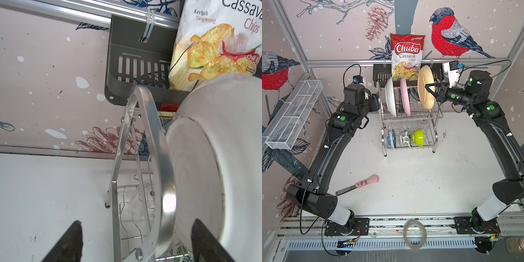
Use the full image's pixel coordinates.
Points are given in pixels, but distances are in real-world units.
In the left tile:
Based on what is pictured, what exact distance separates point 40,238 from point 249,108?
49.8 cm

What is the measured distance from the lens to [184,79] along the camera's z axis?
28.3 centimetres

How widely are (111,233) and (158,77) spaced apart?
38.4cm

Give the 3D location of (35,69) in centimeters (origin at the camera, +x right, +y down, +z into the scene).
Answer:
(-22.0, -13.4, 40.9)

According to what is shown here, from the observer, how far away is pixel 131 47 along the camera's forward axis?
0.34m

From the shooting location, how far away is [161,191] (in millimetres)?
133

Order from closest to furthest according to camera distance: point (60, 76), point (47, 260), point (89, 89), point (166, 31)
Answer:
point (47, 260) < point (166, 31) < point (60, 76) < point (89, 89)

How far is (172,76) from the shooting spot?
0.30 meters

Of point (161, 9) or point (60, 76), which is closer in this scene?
point (161, 9)

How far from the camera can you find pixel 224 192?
0.12m

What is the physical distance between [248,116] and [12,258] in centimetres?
51.6

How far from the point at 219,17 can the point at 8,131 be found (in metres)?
0.60

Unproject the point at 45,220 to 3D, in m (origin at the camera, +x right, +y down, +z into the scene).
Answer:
(-0.214, 0.210, 0.453)

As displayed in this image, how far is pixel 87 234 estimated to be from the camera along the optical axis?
451 millimetres

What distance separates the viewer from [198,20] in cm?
26.1

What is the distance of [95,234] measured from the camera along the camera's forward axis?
1.491 feet

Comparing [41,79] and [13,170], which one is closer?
[41,79]
